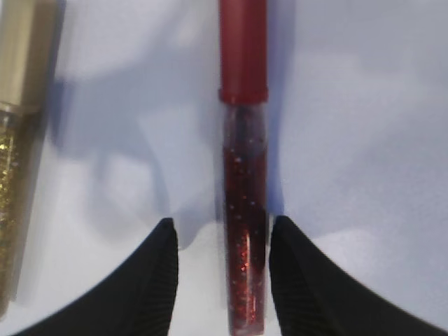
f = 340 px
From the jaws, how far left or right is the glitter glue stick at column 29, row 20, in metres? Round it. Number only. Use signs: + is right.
-0.05
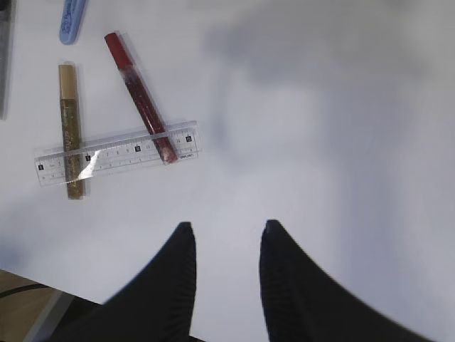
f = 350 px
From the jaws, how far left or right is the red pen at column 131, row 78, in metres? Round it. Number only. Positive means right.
-0.08
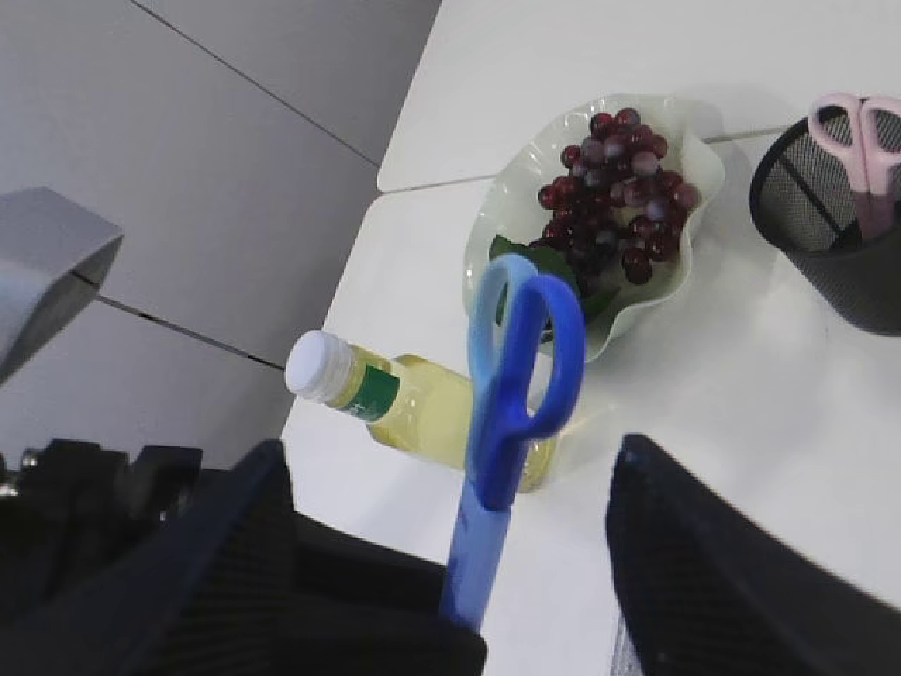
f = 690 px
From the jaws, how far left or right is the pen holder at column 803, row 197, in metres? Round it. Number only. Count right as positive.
0.20
